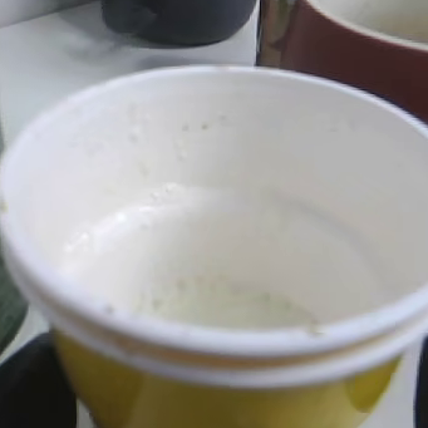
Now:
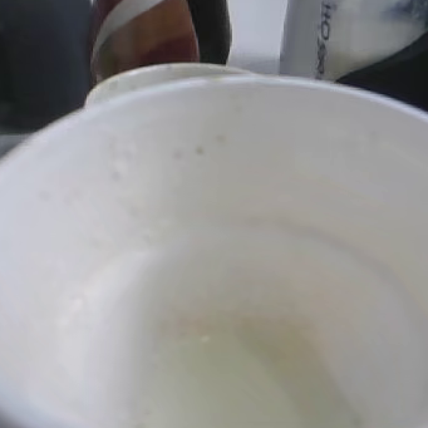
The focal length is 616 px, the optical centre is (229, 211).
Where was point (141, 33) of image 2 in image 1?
out of view
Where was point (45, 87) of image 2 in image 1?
out of view
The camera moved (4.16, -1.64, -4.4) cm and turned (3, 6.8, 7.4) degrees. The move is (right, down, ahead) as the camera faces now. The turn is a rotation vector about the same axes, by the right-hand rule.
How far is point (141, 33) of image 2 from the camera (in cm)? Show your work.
Same point in image 1: out of view, so can't triangulate
Depth ≈ 29.6 cm
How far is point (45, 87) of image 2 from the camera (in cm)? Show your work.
Same point in image 1: out of view, so can't triangulate
Depth ≈ 37.5 cm
